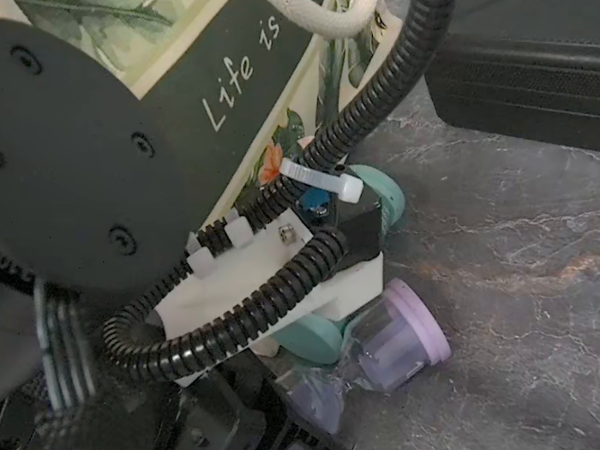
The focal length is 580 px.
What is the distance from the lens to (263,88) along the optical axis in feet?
1.025

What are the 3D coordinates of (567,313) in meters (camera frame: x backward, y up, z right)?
(-0.271, -0.041, 0.132)

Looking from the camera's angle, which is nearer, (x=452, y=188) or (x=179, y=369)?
(x=179, y=369)

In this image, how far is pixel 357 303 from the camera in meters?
0.231

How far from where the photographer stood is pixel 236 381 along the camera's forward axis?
0.204 meters

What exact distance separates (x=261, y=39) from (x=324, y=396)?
174mm

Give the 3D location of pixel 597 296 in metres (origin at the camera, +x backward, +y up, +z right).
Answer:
(-0.270, -0.033, 0.146)

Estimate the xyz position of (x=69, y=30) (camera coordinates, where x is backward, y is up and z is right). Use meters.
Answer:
(-0.225, 0.066, -0.085)

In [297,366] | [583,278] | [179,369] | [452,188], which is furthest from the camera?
[452,188]

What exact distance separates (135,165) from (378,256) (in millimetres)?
120

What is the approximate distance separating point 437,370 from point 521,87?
0.156 meters

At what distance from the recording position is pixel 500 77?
32.6cm

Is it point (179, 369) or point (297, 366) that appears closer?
point (179, 369)

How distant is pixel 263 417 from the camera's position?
18.7 cm

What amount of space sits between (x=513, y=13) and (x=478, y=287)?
0.480 ft

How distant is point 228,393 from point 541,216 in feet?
0.685

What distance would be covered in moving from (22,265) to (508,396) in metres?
0.225

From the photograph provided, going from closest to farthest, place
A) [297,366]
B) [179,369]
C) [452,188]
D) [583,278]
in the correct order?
[179,369] < [583,278] < [297,366] < [452,188]

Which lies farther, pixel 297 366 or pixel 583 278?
pixel 297 366

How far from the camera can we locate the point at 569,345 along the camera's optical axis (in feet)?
0.854

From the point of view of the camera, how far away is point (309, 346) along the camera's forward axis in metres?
0.296

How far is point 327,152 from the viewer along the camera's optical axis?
0.173 m

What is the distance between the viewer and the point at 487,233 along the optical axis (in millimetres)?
319
